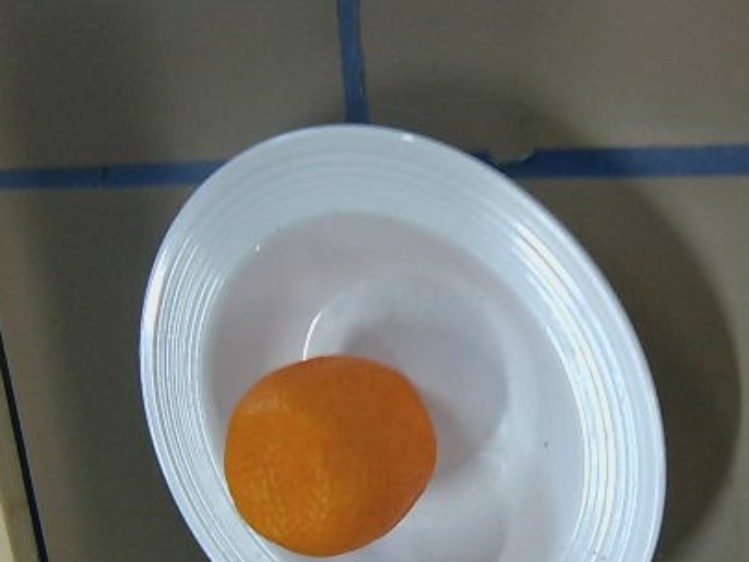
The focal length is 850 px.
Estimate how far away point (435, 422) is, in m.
0.340
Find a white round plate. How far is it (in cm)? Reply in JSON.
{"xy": [352, 239], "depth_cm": 31.2}
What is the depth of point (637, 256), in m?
0.288
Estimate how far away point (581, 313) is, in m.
0.272
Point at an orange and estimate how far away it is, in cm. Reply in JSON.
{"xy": [330, 439], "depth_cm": 28.9}
